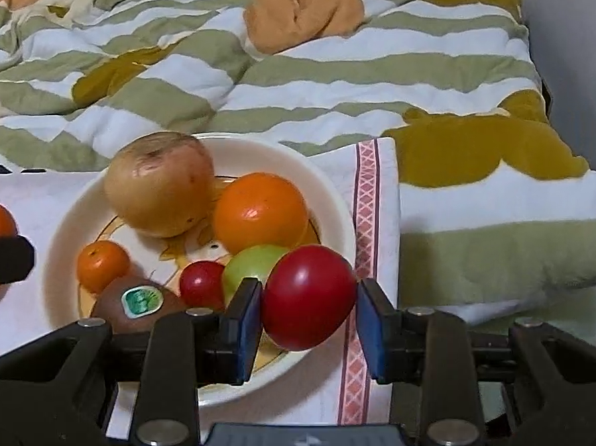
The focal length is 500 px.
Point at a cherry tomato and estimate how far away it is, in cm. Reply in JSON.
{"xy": [311, 286], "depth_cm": 13.2}
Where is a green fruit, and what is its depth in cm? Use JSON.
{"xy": [256, 263], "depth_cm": 25.1}
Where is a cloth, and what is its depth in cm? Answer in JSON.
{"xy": [286, 14], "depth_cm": 84.8}
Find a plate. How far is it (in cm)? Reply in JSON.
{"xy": [91, 221], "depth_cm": 32.6}
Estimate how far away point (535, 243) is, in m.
0.426
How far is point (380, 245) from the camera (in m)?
0.312
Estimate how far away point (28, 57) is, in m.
0.911
